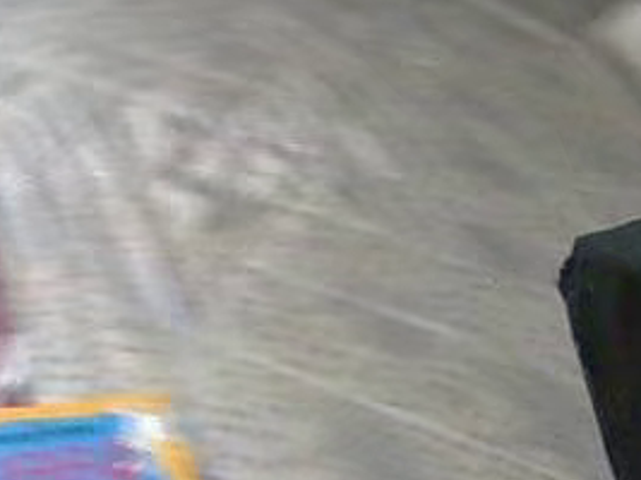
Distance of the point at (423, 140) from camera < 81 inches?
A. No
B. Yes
B
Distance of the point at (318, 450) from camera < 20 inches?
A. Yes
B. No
B
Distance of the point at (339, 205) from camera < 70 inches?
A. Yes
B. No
A
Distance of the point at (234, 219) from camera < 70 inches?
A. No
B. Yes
B
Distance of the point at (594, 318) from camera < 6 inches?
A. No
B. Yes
B
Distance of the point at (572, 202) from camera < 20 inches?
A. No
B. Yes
A
